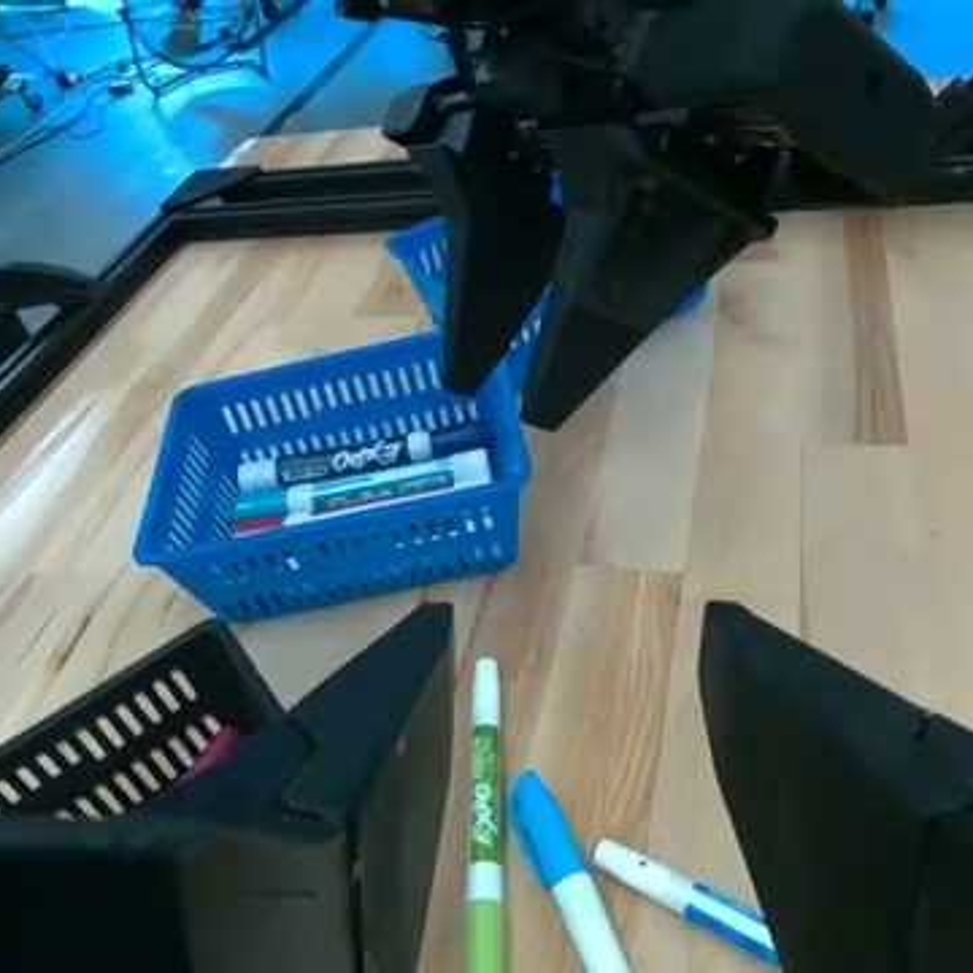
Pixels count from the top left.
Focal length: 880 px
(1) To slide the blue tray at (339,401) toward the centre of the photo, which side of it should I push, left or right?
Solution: left
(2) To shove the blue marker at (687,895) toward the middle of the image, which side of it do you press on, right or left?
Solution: right
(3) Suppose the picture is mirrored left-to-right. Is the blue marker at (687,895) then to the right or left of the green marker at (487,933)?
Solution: left
